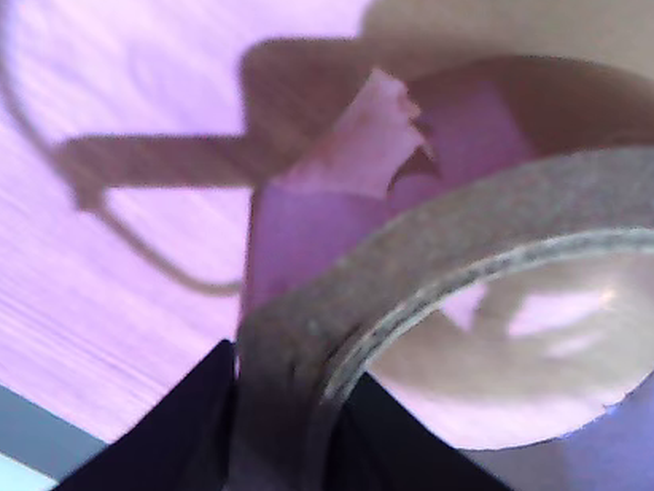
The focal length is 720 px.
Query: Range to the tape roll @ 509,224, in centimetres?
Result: about 9.4 cm
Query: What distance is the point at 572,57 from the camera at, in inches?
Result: about 5.9 in
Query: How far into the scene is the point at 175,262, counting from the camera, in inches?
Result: about 6.8 in
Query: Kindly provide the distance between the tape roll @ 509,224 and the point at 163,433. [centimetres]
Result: about 5.2 cm
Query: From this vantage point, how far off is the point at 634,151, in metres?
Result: about 0.092 m
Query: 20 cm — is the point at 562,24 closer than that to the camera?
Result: yep
